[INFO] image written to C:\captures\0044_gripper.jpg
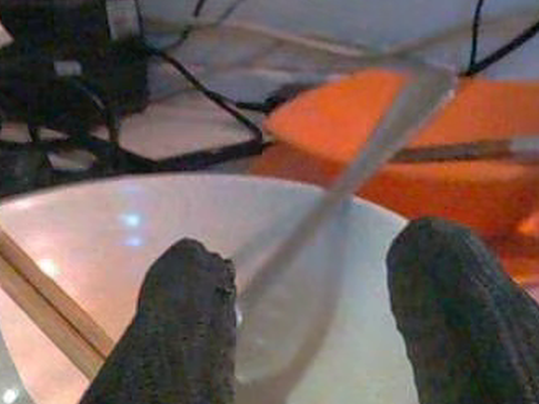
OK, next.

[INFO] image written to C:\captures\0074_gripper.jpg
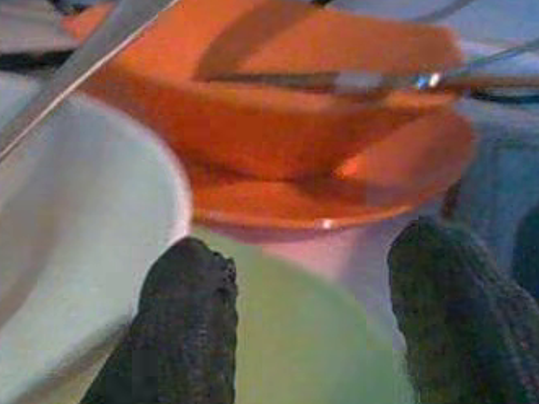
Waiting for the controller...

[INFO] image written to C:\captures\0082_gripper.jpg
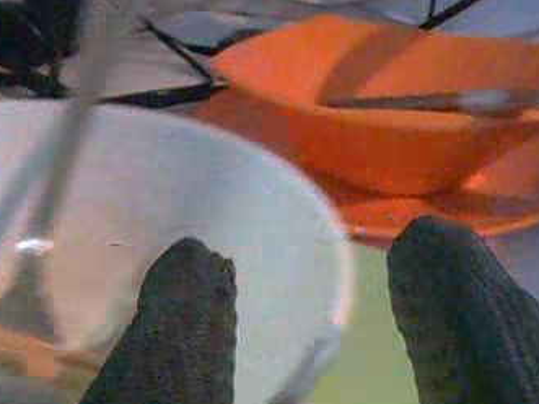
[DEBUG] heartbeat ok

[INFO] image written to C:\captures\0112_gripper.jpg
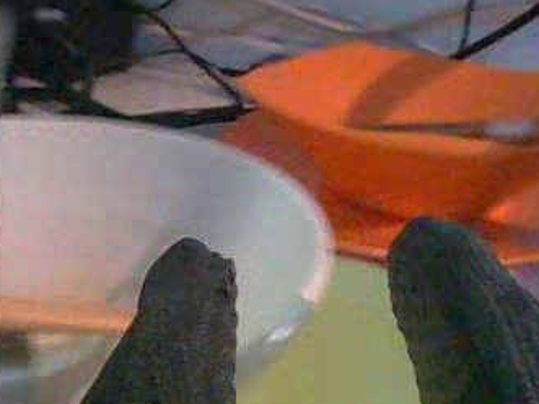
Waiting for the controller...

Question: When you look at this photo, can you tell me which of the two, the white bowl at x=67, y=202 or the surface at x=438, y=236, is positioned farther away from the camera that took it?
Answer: The white bowl at x=67, y=202 is farther.

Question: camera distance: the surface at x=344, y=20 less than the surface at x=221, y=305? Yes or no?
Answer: No.

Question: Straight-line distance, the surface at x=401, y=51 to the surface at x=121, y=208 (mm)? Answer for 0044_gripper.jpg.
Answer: That's roughly 345 mm.

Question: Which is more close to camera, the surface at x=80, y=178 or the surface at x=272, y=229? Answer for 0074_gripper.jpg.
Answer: The surface at x=80, y=178, I think.

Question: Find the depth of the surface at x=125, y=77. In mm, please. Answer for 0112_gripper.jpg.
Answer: Its depth is about 565 mm.

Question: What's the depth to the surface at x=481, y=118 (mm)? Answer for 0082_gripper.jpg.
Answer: Approximately 262 mm.

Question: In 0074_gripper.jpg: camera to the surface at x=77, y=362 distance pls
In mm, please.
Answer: Depth: 92 mm.

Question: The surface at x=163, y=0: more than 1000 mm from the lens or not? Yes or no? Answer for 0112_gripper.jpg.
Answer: No.

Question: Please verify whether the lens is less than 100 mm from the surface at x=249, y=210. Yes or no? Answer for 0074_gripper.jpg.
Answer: No.

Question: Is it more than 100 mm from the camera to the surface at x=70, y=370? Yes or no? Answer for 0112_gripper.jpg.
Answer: Yes.

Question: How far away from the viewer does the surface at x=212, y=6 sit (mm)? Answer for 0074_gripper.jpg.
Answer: Approximately 380 mm.

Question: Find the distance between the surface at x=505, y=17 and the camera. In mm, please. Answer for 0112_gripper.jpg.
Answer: That's 457 mm.

